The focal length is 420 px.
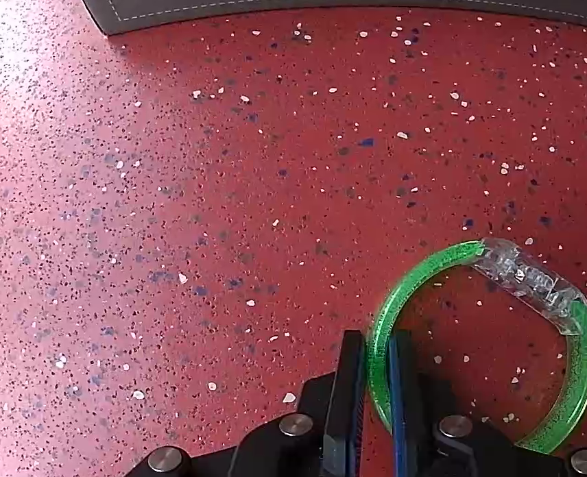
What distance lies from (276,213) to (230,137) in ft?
0.110

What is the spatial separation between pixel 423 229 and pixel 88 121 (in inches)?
5.37

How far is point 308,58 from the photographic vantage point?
0.507ft

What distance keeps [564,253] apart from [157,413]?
0.507 feet

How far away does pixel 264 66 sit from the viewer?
0.155 metres

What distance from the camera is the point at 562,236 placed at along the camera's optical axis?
133 mm

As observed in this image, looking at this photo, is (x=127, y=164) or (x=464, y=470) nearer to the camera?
(x=464, y=470)

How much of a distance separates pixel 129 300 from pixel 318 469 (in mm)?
91

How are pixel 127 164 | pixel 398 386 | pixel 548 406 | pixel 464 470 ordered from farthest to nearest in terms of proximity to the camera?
pixel 127 164, pixel 548 406, pixel 398 386, pixel 464 470

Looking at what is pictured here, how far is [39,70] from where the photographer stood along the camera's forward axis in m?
0.162

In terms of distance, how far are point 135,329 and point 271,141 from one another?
8.0 cm

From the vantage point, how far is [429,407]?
0.274 feet

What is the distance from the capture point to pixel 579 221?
0.440 ft

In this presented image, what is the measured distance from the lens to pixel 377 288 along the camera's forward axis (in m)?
0.133

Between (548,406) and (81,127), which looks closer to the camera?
(548,406)

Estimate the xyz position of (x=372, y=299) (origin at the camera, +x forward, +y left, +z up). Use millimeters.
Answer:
(133, -25, -20)

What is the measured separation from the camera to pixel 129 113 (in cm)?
15.3

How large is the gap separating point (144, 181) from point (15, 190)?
64mm

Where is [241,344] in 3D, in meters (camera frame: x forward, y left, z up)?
(0.132, 0.017, -0.033)

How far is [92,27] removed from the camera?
16.6 cm

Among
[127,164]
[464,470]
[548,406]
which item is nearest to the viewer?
[464,470]

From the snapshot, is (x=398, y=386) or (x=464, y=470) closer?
(x=464, y=470)

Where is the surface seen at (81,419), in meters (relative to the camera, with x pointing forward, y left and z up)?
(0.128, 0.079, -0.063)
